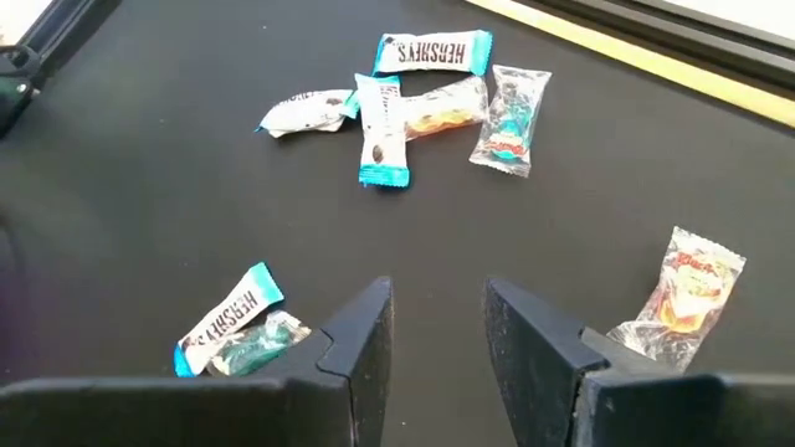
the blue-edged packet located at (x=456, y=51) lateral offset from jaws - 1 inch right.
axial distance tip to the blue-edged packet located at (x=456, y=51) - 8 inches.
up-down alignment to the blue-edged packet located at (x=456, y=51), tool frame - 3 inches up.
